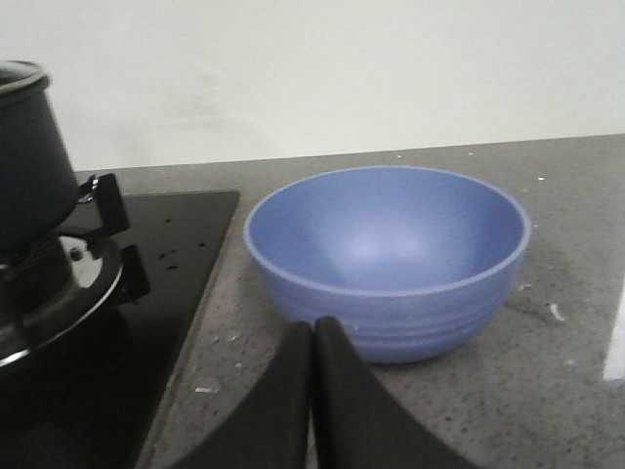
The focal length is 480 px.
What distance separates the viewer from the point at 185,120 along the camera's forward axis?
55.8 cm

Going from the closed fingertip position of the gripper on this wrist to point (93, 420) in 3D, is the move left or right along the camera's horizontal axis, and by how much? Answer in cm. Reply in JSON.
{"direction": "left", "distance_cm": 11.0}

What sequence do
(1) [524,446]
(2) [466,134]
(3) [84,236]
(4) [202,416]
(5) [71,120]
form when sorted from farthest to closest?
(2) [466,134], (5) [71,120], (3) [84,236], (4) [202,416], (1) [524,446]

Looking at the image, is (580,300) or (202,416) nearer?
(202,416)

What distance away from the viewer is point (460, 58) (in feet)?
1.799

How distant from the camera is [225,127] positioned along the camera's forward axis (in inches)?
22.24

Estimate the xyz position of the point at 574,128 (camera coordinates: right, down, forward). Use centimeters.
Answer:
(31.8, -11.8, 59.4)

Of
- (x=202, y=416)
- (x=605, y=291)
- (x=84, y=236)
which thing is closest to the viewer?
(x=202, y=416)

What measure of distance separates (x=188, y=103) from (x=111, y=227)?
21.3 cm

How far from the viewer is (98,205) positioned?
37.2cm

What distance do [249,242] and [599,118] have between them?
53.1cm

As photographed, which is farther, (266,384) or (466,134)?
(466,134)

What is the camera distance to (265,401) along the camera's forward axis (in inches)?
3.06

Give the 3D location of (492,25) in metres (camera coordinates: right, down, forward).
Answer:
(0.196, -0.220, 0.535)

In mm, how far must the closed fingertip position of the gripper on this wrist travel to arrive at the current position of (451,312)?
111

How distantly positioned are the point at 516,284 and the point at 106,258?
0.292 metres

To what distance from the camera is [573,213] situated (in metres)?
0.398

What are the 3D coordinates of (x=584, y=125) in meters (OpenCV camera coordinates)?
(0.330, -0.122, 0.594)

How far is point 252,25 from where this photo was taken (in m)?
0.517

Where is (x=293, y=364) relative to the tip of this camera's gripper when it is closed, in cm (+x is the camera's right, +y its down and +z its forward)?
(-0.5, -0.6, -2.8)

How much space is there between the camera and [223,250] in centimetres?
39.1

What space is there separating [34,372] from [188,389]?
8.9 cm

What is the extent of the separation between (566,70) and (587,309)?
38.0cm

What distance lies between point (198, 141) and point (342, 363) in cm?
51.8

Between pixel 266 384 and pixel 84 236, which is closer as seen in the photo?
pixel 266 384

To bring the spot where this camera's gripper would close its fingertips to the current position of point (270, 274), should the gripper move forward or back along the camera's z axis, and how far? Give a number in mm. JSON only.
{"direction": "forward", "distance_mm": 100}

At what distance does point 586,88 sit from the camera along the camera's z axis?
573mm
